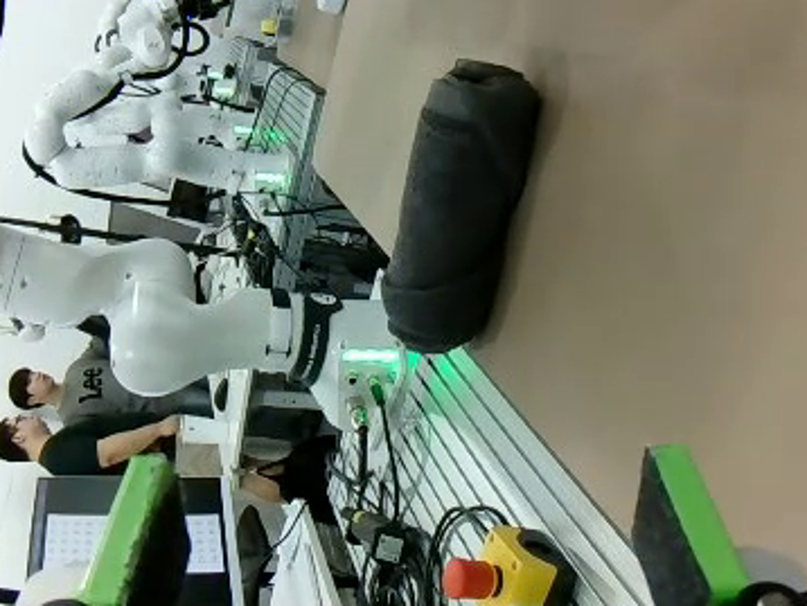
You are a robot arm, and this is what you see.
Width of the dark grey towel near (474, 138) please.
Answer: approximately 0.076 m
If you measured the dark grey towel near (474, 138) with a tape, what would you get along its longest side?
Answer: approximately 0.207 m
